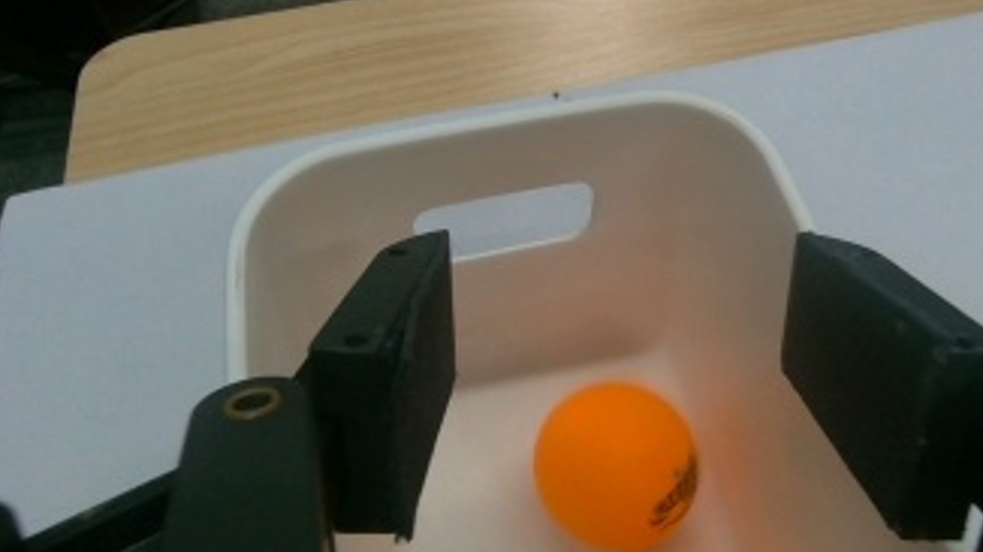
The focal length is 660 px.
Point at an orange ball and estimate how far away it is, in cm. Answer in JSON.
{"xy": [613, 453], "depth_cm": 15.5}
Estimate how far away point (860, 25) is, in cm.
31.1
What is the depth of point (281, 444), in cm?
6.0
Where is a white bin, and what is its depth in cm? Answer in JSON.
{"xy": [640, 297], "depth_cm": 18.0}
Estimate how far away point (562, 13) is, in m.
0.315
